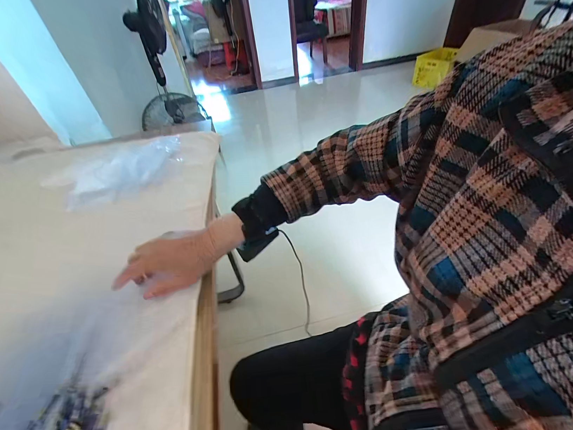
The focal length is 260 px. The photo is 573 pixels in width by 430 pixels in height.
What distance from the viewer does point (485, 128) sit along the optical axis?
20.1cm

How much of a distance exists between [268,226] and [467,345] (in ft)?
0.867

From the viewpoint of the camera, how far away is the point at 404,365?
320 millimetres

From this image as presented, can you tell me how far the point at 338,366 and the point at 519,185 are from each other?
1.542 ft

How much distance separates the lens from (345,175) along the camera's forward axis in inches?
13.49

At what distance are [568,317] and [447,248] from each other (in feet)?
0.287

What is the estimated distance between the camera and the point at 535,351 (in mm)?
137

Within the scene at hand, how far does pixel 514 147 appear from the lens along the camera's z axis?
0.174 meters

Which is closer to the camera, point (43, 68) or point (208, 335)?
point (208, 335)

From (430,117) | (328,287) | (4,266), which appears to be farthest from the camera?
(328,287)

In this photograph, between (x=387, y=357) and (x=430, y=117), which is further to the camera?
(x=387, y=357)

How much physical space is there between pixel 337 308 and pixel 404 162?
36.86 inches

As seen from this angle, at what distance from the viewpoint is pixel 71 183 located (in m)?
0.577

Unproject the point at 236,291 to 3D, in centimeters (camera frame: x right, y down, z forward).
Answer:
(-22.7, 34.4, 114.9)

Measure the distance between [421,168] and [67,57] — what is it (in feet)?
7.428

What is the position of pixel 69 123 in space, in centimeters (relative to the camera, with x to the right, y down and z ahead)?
(-116.4, -49.3, 137.0)

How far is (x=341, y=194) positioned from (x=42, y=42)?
1.519 meters

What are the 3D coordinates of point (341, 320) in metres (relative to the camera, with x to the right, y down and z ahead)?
(0.232, 0.446, 1.078)

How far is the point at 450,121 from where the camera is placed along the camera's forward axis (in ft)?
0.721

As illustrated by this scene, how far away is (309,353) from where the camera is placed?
541 mm

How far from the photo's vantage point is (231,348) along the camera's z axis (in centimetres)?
103.0

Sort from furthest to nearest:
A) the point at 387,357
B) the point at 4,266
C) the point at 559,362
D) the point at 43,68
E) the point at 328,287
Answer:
the point at 43,68 > the point at 328,287 > the point at 4,266 > the point at 387,357 > the point at 559,362

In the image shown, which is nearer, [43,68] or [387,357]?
[387,357]
